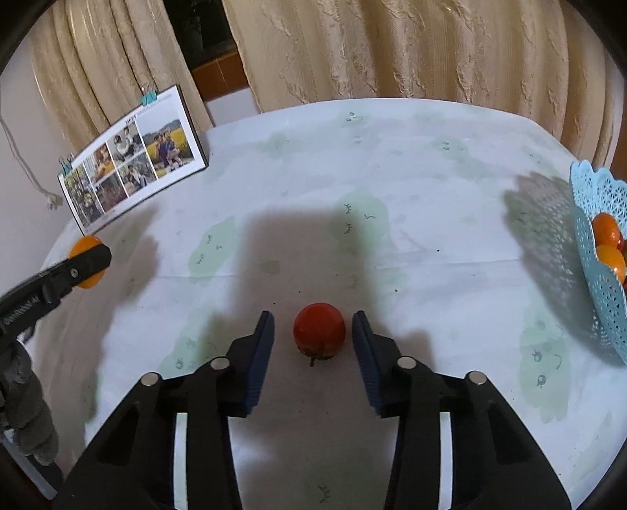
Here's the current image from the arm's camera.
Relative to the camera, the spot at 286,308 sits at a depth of 0.14 m.
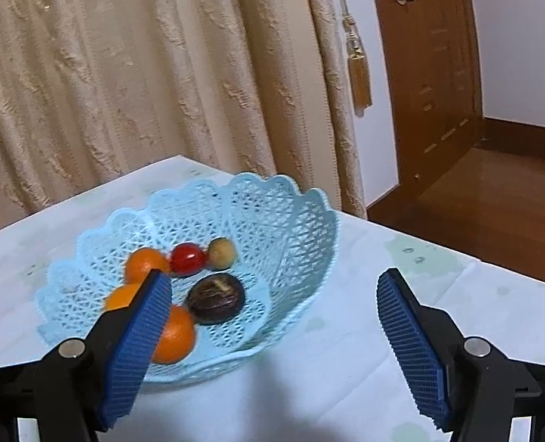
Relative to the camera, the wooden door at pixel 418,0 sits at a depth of 1.35 m.
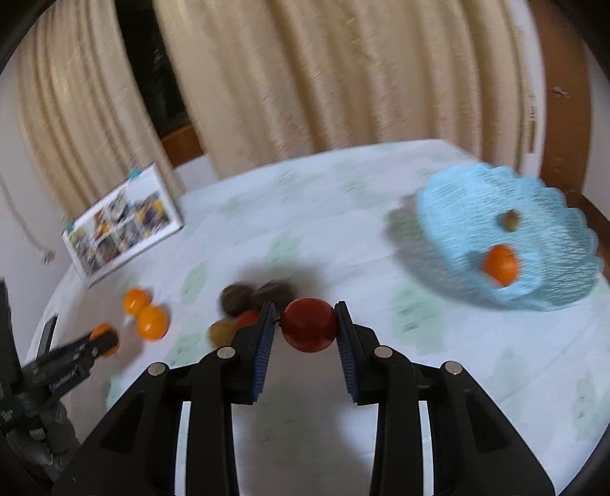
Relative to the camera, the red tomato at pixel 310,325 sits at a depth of 0.11 m.
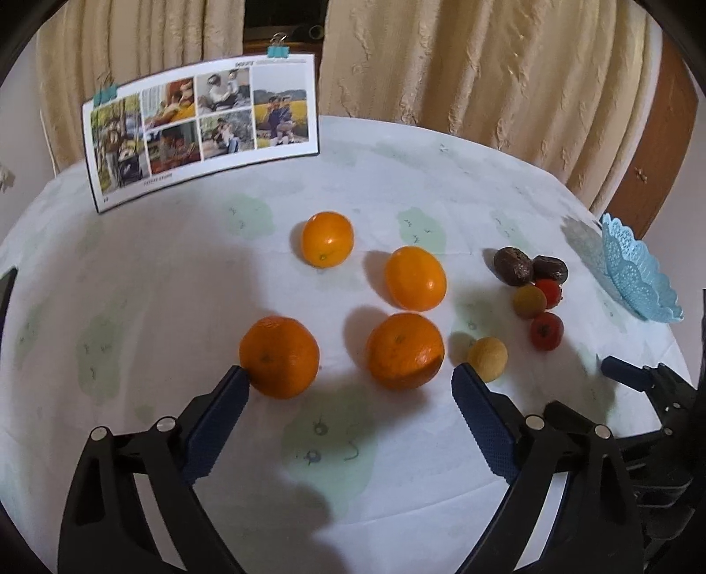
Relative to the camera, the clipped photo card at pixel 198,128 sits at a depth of 0.23 m.
